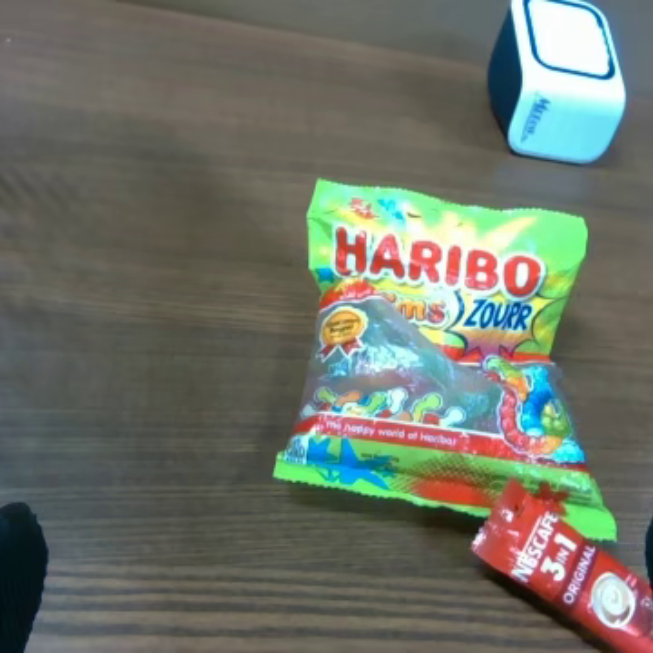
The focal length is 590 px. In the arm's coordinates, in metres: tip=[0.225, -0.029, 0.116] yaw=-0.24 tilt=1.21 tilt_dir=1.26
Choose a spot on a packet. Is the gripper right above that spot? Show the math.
Packet: pixel (526, 545)
Where the gripper would land: below the image
Gap right in the image ~ 0.090 m
Gap up in the image ~ 0.051 m
Image right, in the arm's axes = (cos(yaw), sin(yaw)) = (cos(-0.24), sin(-0.24)) = (0.971, -0.238)
Image up, in the arm's axes = (-sin(yaw), cos(yaw)) = (0.238, 0.971)
Move = gap right * image right + gap up * image up = 0.090 * (0.971, -0.238) + 0.051 * (0.238, 0.971) = (0.100, 0.028) m
Target = tip + move = (0.225, -0.029) + (0.100, 0.028) = (0.325, -0.001) m
Distance to move = sqrt(0.100**2 + 0.028**2) = 0.104 m
Lined up (within 0.02 m)? 0.104 >= 0.02, so no
